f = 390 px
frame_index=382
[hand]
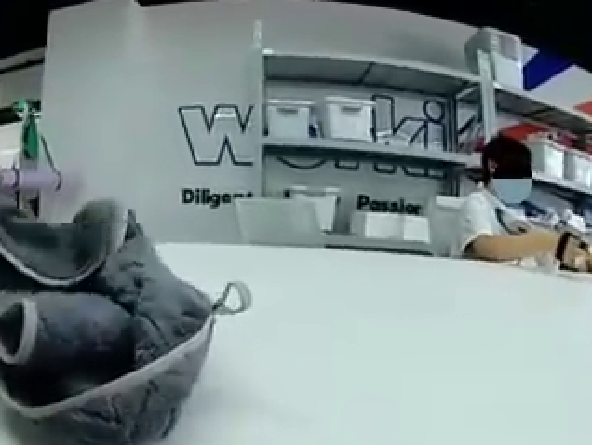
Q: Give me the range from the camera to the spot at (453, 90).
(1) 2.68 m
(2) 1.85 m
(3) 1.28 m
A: (1)
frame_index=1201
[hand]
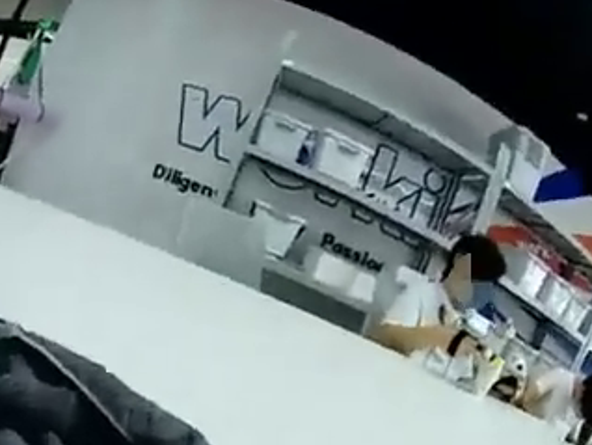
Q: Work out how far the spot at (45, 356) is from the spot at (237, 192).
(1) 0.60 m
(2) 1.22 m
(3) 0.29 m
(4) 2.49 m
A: (4)
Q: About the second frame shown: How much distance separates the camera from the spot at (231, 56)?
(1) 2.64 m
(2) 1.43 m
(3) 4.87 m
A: (1)
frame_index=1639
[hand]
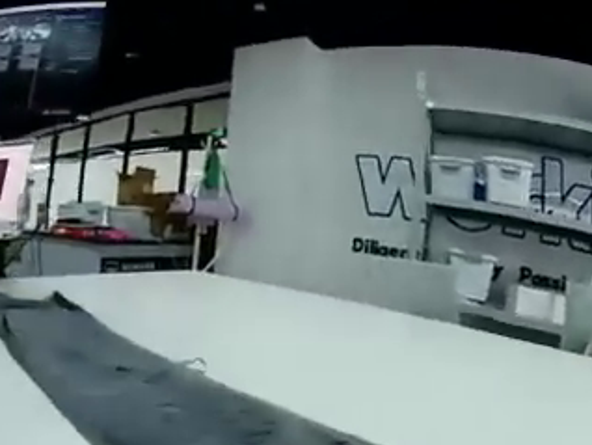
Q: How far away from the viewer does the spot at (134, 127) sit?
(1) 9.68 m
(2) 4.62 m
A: (2)
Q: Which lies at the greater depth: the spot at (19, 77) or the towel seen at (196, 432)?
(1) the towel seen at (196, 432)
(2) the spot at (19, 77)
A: (2)
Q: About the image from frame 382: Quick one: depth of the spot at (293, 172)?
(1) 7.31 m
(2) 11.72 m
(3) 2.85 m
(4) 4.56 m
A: (3)
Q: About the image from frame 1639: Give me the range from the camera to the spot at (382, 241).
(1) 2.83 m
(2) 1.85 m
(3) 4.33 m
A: (1)
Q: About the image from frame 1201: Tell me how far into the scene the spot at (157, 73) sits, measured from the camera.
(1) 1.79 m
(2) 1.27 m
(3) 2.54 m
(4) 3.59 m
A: (3)
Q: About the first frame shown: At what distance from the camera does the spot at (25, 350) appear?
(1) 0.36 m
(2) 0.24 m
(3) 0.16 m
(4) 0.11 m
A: (3)
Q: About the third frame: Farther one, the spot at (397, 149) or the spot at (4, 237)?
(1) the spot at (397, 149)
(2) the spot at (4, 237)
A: (1)
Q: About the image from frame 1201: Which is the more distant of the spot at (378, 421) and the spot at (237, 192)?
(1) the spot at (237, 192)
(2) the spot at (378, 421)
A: (1)
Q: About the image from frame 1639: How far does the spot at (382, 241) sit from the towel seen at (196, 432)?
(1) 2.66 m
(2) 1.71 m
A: (1)
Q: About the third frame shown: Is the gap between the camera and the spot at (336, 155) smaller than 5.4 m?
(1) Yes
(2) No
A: (1)
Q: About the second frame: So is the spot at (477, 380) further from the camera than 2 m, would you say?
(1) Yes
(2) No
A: (2)
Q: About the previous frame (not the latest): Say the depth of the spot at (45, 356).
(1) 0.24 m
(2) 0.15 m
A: (1)
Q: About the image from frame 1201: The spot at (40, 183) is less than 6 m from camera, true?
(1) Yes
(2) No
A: (1)
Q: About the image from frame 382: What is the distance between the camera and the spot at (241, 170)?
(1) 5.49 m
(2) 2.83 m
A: (2)
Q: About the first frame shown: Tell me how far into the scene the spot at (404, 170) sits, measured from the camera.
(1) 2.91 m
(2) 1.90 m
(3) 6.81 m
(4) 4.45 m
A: (1)
